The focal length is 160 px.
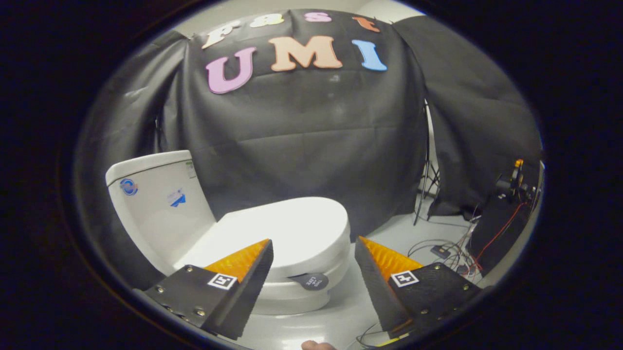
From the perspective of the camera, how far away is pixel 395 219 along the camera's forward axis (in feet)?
3.432

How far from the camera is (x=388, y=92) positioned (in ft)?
2.165

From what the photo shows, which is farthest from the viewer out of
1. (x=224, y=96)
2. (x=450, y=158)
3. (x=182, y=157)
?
(x=450, y=158)

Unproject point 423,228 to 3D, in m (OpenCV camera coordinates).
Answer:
(0.722, 0.360, 0.852)

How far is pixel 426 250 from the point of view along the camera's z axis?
648 millimetres

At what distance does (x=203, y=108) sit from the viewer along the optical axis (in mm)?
628

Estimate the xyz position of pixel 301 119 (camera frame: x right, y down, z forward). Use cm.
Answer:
(-7.1, -33.5, 70.2)

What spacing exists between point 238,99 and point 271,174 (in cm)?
49.3

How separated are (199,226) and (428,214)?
4.427 ft

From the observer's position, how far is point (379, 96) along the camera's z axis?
672 mm

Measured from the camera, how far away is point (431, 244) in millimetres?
679

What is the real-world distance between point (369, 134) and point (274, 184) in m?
0.549

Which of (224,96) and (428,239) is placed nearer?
(224,96)

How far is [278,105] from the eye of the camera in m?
0.676

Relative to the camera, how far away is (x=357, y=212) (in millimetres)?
855

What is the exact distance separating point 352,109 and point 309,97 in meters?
0.216

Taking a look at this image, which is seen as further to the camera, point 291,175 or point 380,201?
point 380,201
